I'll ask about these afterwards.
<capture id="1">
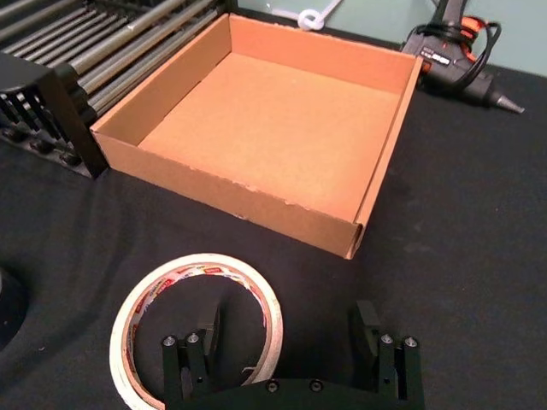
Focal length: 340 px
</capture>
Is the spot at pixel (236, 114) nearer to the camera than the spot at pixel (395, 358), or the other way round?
the spot at pixel (395, 358)
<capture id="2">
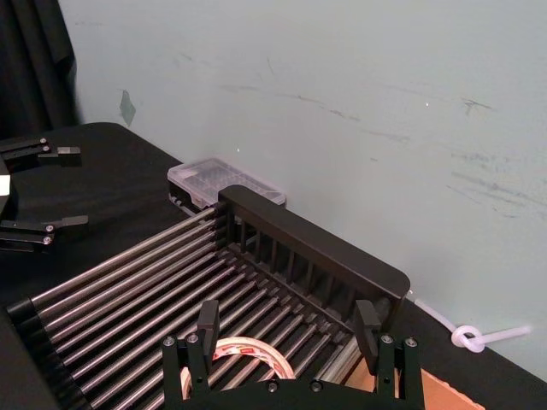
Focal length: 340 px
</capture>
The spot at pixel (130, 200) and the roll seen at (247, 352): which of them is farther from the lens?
the spot at pixel (130, 200)
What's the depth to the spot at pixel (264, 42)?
around 0.387 metres
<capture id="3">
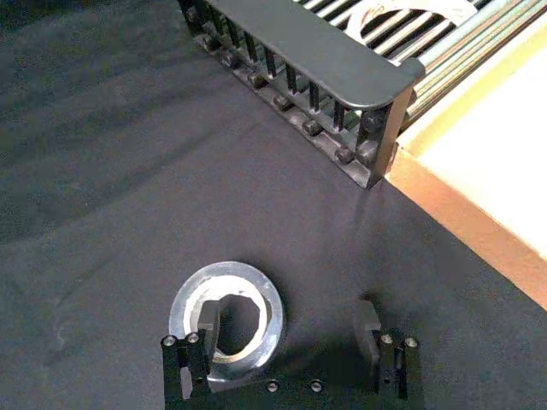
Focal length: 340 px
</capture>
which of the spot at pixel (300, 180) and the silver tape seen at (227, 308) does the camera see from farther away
the spot at pixel (300, 180)
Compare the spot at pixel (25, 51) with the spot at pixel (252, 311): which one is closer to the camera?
the spot at pixel (252, 311)
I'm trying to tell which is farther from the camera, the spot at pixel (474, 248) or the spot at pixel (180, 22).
the spot at pixel (180, 22)
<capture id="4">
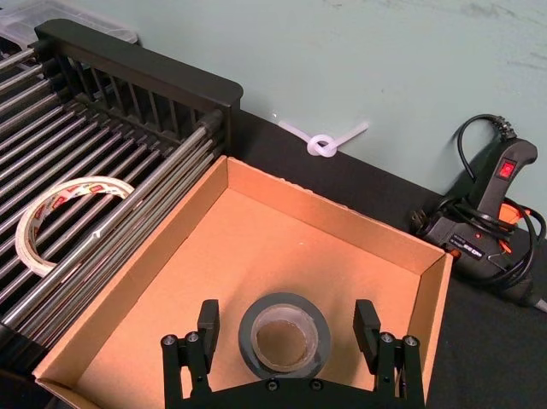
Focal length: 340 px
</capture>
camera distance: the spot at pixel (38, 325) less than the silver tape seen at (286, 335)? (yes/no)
yes
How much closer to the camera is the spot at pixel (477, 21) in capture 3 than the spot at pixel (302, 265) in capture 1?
0.055 metres
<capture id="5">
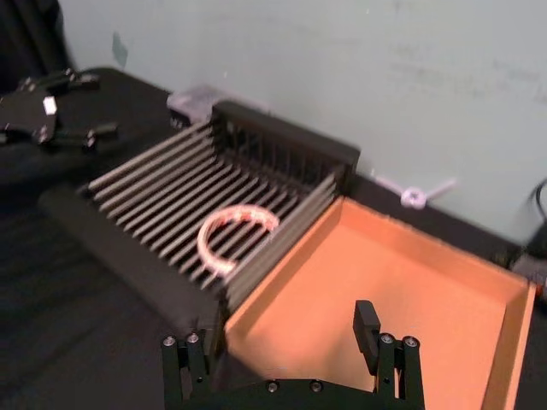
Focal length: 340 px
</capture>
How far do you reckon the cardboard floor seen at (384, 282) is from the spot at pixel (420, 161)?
around 0.164 metres
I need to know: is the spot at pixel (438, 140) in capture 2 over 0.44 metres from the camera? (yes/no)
no
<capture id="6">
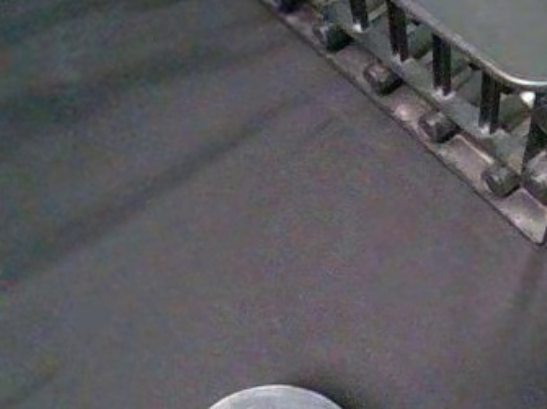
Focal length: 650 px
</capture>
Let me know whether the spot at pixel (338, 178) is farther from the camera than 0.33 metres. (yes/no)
no
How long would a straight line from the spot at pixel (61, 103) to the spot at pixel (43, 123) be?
around 0.011 metres
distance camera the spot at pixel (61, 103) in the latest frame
around 0.292 metres
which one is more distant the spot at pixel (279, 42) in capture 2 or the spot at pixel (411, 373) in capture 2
the spot at pixel (279, 42) in capture 2
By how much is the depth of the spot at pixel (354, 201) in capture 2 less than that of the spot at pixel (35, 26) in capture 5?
0.416 metres
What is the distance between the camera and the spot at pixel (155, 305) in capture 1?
around 0.198 metres
